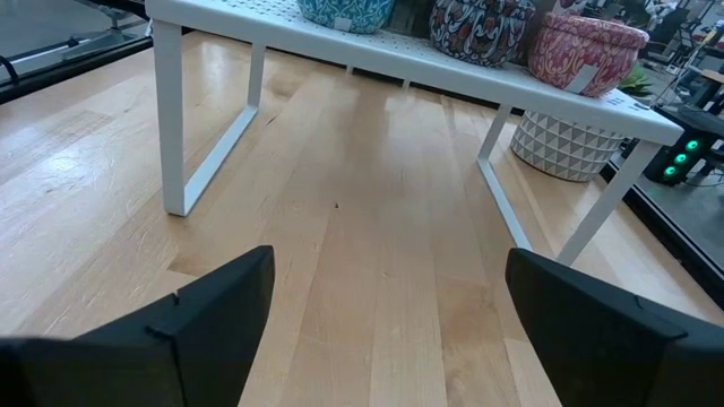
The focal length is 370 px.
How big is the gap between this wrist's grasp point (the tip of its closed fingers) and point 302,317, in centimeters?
14.7

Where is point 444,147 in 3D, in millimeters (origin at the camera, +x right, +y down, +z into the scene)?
(113, -75, 494)

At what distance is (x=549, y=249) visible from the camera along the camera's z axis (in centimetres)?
36.5

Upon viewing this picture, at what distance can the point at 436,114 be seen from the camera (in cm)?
58.3

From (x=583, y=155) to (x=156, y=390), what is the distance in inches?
21.40

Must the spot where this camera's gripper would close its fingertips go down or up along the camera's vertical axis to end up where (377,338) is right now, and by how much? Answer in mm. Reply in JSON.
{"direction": "down", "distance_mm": 69}

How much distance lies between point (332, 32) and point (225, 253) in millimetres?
166

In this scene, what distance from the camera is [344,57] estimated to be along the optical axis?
203 mm

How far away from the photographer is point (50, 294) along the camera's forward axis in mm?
209

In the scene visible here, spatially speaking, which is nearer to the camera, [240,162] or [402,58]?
[402,58]

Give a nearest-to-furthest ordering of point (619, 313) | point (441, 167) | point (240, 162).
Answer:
point (619, 313) < point (240, 162) < point (441, 167)

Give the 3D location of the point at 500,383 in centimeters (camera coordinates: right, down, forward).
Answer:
(8.9, 11.4, 23.1)

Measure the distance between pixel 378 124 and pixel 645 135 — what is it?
1.063ft

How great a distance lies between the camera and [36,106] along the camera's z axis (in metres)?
0.358

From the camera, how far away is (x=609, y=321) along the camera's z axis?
0.224ft

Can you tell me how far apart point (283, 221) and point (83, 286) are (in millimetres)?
140

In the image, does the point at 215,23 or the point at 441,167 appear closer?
the point at 215,23

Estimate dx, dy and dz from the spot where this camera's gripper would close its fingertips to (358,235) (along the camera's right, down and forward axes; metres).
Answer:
(-0.012, 0.009, 0.205)

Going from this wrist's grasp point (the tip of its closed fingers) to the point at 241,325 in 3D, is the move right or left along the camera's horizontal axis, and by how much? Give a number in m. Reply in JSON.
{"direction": "left", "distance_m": 0.037}

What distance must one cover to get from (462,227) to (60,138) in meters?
0.379

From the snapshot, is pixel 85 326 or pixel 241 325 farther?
pixel 85 326

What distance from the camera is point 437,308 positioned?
10.60 inches

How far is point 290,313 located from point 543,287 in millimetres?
181

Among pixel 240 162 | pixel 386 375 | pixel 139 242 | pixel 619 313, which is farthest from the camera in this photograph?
pixel 240 162

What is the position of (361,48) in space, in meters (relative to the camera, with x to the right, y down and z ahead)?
(0.001, -0.085, 0.201)

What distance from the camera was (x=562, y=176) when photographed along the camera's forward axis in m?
0.504

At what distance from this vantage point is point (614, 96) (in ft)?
0.825
